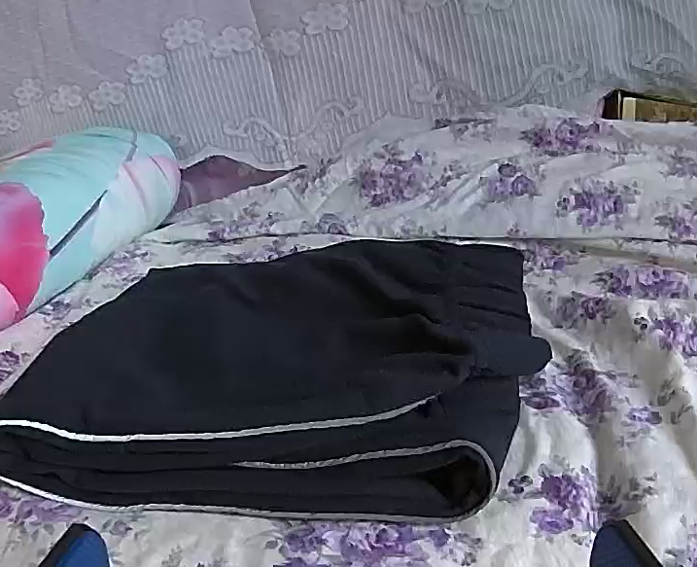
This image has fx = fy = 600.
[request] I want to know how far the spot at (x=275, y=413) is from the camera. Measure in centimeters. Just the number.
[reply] 24.9
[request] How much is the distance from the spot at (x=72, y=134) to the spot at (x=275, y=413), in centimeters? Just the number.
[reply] 52.6
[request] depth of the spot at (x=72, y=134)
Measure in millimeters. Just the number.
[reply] 626
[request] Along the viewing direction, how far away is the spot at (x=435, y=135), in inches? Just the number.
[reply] 20.6
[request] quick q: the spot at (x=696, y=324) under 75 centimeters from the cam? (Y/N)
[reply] Y
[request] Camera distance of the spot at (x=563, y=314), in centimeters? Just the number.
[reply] 37.0
